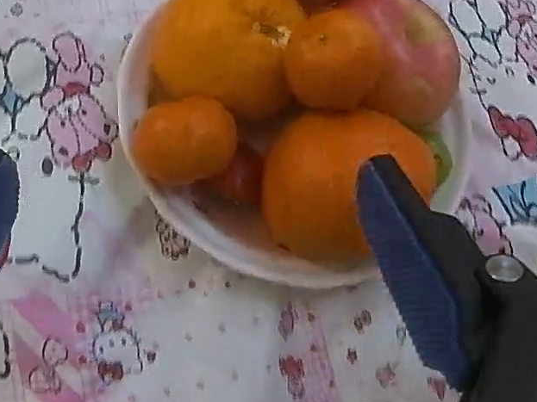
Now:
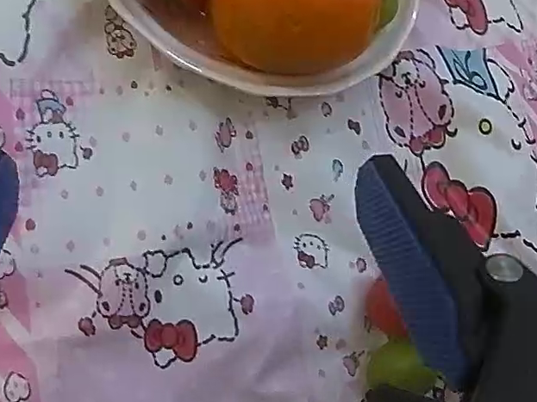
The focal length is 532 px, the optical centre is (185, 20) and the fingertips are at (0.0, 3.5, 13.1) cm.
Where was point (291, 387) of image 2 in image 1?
out of view
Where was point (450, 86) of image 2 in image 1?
[508, 228]
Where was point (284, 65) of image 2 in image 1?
[342, 254]
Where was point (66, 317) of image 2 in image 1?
out of view
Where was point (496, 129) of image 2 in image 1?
out of view
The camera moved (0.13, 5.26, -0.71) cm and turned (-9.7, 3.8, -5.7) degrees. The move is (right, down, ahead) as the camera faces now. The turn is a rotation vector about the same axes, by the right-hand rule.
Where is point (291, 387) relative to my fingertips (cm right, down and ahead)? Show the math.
In image 1: out of view, so can't triangulate
Depth by eye: about 19.4 cm
Right of the camera: about 4.8 cm
Down from the camera: about 16.6 cm
From the fingertips = (right, down, depth) - fingertips = (4.8, 16.6, 19.4) - (0.0, 3.5, 13.1) = (4.8, 13.1, 6.3) cm
Is that point where the fingertips would close? no
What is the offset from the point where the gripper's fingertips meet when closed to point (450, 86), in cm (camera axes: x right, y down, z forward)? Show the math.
In image 1: (508, 228)
Lens distortion: too large to triangulate
Depth by eye: about 28.1 cm
Right of the camera: about 15.4 cm
Down from the camera: about 3.9 cm
From the fingertips = (right, down, depth) - fingertips = (15.4, 3.9, 28.1) - (0.0, 3.5, 13.1) = (15.4, 0.4, 15.0) cm
Is that point where the fingertips would close? no
